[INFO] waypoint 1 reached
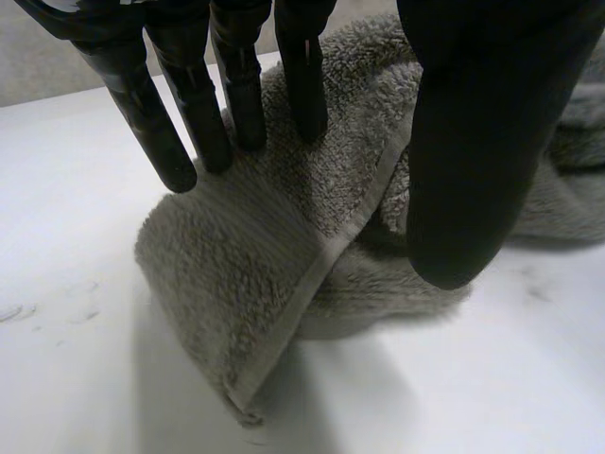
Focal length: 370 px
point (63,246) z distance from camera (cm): 25.7
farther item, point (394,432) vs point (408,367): point (408,367)
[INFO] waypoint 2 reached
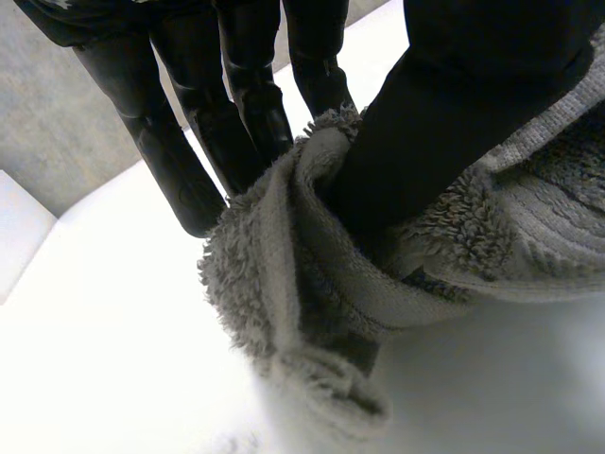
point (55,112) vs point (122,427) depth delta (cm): 38.4
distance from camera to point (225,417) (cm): 14.7
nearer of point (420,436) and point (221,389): point (420,436)
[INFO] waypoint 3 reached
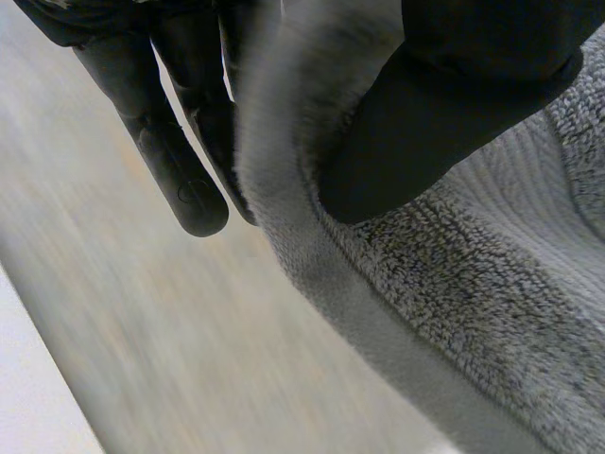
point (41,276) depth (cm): 51.5
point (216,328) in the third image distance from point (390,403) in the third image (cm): 27.4
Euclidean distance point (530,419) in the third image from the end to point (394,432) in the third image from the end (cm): 5.3
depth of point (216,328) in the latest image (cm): 52.5
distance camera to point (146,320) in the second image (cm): 23.2
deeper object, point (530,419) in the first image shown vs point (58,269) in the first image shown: point (58,269) in the first image shown
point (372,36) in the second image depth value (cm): 48.7
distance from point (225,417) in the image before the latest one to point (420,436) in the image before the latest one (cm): 7.6
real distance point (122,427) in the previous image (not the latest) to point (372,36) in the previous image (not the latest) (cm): 50.2
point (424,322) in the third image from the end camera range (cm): 17.8
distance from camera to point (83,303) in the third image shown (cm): 51.7
